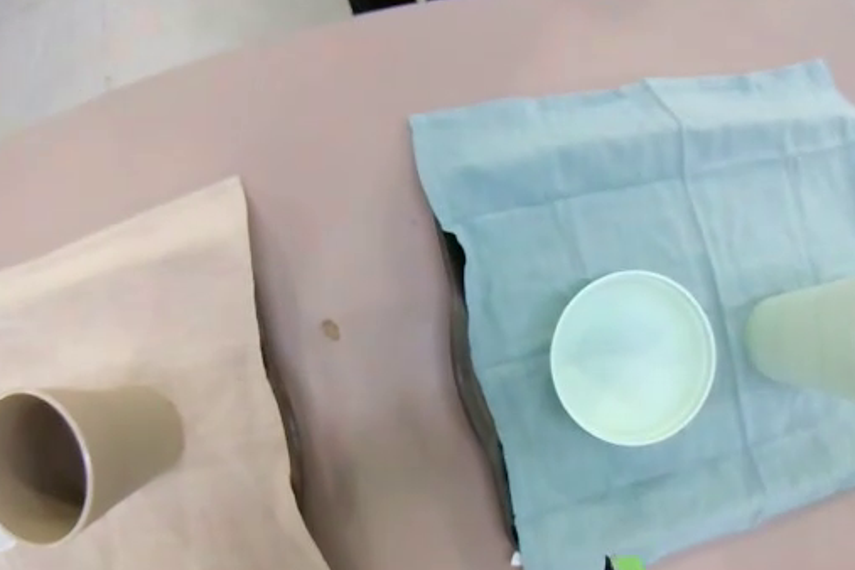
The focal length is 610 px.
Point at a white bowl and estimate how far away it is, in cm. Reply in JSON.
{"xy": [634, 341], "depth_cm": 39.5}
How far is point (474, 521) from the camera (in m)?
0.447
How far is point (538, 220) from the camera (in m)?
0.406
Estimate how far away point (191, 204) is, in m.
0.405
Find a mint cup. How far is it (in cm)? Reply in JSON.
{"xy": [837, 338], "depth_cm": 27.7}
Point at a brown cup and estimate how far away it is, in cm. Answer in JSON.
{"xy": [56, 452], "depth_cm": 33.5}
